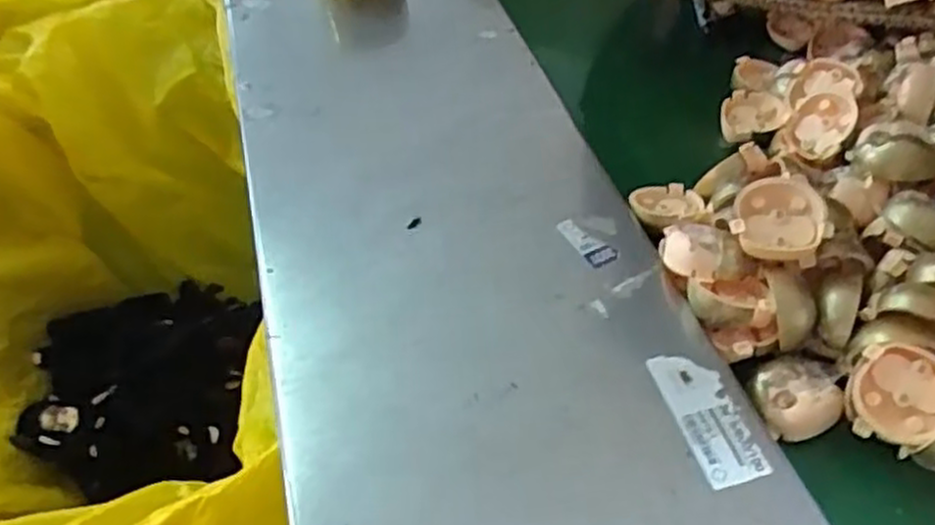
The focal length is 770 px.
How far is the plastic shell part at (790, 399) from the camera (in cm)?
41.9
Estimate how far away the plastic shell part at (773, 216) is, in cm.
44.1
